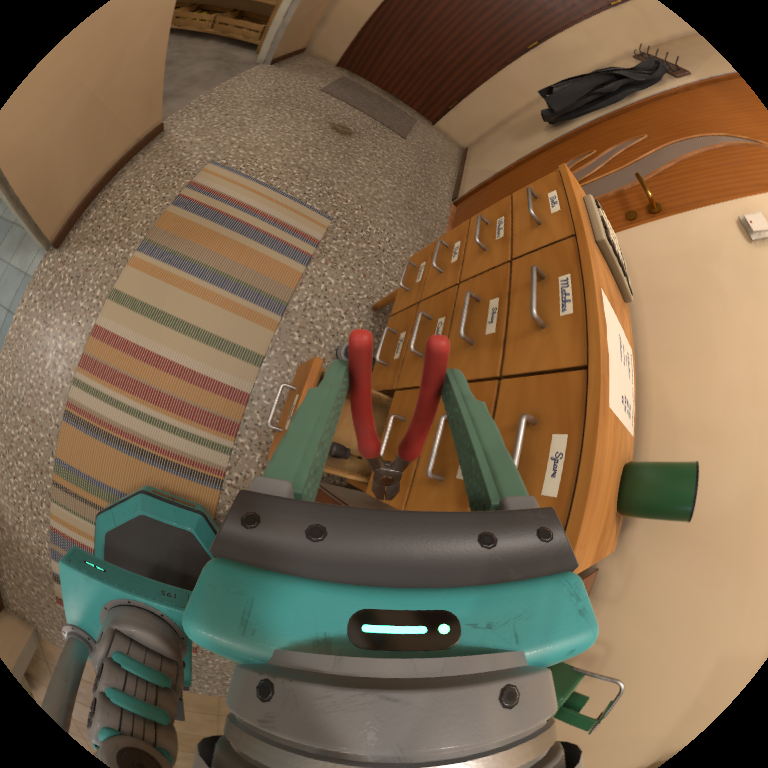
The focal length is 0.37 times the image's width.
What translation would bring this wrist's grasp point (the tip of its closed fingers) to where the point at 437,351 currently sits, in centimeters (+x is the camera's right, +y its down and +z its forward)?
(2.0, -1.2, -2.6)

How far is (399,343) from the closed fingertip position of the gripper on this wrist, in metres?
0.514

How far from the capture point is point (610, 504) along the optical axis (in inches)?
10.73

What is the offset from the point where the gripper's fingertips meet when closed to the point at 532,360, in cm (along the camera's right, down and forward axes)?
(19.1, -2.7, 17.5)

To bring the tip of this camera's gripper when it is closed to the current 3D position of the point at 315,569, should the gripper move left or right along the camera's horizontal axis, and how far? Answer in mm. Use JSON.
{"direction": "left", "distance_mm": 20}

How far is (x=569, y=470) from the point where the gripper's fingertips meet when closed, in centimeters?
22.7

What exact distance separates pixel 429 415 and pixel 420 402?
0.011 meters

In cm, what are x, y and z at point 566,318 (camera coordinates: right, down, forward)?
(24.0, -8.6, 31.4)

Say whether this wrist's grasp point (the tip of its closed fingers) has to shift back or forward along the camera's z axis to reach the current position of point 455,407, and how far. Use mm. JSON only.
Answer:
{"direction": "back", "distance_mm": 36}

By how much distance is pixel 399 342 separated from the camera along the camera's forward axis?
0.675 m

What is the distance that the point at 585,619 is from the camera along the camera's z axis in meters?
0.031

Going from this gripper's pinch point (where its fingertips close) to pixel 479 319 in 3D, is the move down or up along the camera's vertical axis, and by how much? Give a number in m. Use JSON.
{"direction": "up", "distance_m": 0.107}

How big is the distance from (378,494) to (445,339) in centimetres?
16.3

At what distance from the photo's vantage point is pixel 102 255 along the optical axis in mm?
557

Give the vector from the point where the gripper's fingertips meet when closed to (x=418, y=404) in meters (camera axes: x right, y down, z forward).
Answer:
(0.014, 0.017, 0.002)

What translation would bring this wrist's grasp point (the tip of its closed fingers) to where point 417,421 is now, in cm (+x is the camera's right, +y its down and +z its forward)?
(1.4, 2.8, 0.9)

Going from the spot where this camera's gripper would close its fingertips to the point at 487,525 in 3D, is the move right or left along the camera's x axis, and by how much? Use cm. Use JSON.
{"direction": "right", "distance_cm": 1.6}

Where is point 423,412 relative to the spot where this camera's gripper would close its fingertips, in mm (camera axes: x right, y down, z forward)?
(17, 22, 3)

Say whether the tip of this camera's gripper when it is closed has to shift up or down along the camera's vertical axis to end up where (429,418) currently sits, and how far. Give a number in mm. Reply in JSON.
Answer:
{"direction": "down", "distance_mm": 26}
